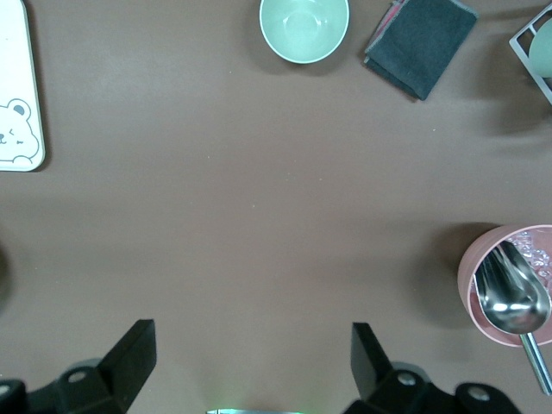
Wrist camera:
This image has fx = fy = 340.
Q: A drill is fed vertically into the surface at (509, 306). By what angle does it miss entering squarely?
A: 21°
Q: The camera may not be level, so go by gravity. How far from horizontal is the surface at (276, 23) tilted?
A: 30°
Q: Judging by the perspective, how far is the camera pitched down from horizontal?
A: 78°
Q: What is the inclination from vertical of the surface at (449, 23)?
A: 87°
